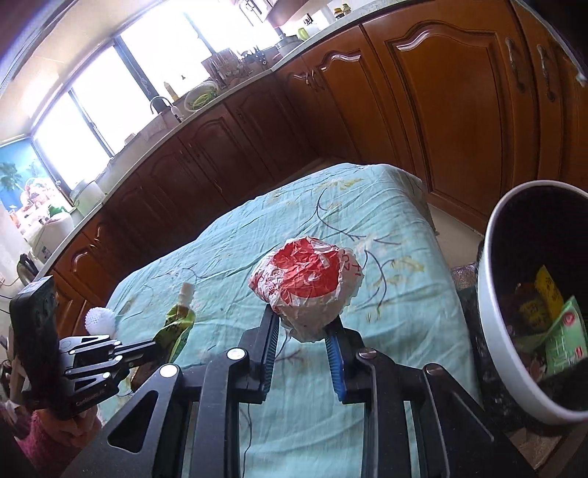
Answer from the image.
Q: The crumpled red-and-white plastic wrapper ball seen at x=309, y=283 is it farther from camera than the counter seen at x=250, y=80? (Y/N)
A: N
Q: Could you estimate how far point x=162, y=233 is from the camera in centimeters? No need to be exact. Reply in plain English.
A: Point x=162, y=233 sits 137 centimeters from the camera.
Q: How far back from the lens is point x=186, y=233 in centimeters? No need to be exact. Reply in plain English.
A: The distance between the camera and point x=186, y=233 comes out to 144 centimeters.
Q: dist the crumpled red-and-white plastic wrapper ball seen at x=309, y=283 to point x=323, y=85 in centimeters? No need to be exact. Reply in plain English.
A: Measured in 3D, the distance from the crumpled red-and-white plastic wrapper ball seen at x=309, y=283 to point x=323, y=85 is 103 centimeters.
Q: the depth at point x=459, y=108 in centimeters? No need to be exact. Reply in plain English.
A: Point x=459, y=108 has a depth from the camera of 36 centimeters.
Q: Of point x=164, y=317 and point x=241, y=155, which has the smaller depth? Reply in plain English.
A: Of point x=164, y=317 and point x=241, y=155, the lower depth value goes to point x=164, y=317.
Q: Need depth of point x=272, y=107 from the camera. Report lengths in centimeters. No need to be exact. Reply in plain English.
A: Relative to the camera, point x=272, y=107 sits at a depth of 121 centimeters.
